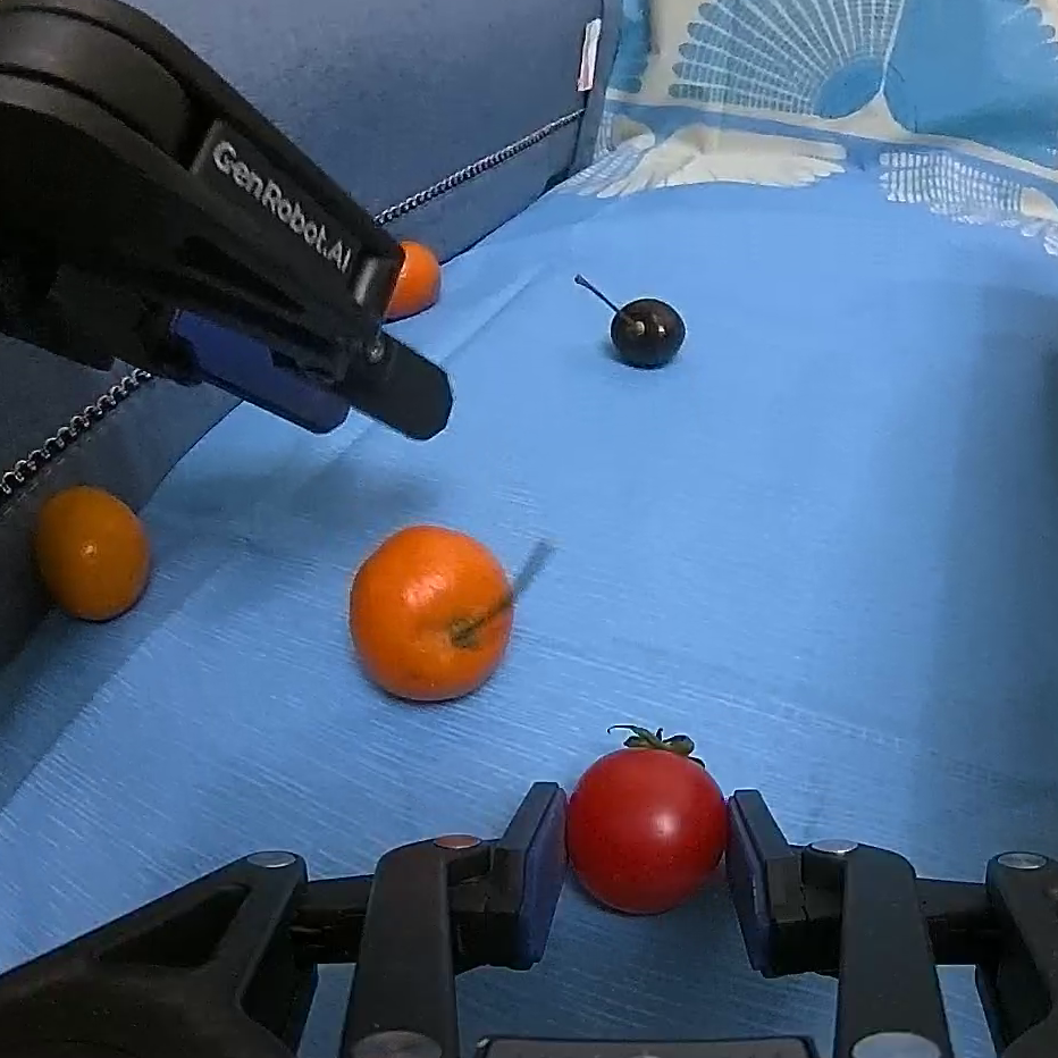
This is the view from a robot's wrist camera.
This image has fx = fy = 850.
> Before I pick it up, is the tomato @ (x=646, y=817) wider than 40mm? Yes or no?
no
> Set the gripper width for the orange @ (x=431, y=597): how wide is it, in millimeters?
39mm
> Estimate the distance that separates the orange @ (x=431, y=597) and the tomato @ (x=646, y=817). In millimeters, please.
80mm
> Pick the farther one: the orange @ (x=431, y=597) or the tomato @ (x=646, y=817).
the orange
